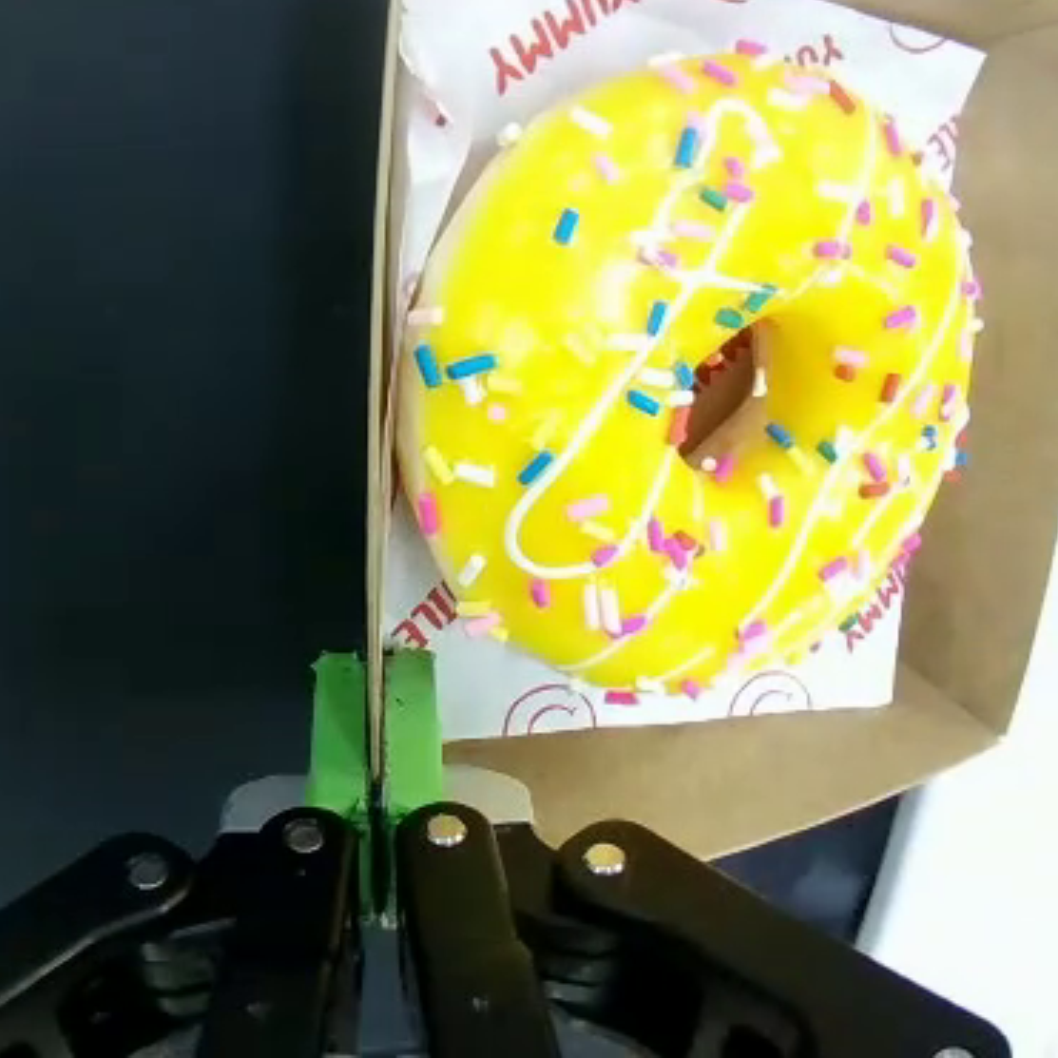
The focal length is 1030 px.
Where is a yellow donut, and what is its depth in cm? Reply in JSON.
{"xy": [705, 201], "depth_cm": 11.0}
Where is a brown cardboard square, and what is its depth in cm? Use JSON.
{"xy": [722, 785], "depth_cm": 15.2}
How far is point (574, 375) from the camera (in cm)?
11.0
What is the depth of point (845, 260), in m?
0.118
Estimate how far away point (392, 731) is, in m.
0.116
